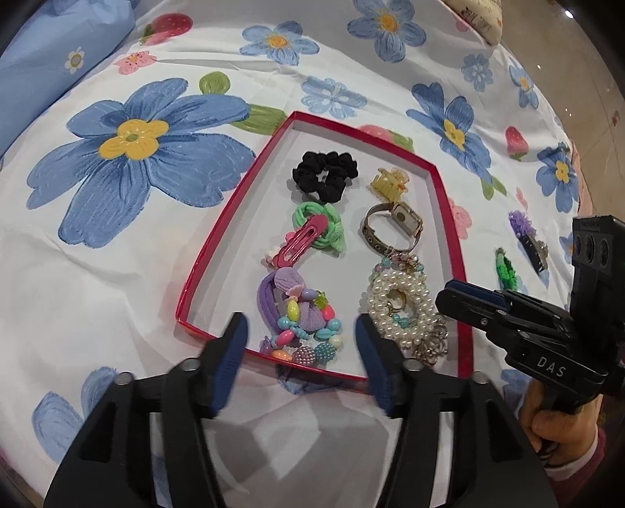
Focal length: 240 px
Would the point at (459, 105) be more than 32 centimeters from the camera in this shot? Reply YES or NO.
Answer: YES.
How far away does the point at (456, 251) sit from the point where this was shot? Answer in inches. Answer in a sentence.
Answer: From the viewpoint of this photo, the point at (456, 251) is 8.1 inches away.
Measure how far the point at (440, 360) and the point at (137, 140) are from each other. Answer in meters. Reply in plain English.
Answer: Straight-line distance, the point at (440, 360) to the point at (137, 140): 0.363 meters.
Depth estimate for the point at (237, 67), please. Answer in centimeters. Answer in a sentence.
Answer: The point at (237, 67) lies at roughly 29.3 centimeters from the camera.
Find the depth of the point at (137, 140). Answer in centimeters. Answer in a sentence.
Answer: Measured from the camera, the point at (137, 140) is 19.4 centimeters away.
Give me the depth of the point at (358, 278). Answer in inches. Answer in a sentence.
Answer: The z-distance from the camera to the point at (358, 278) is 7.5 inches.
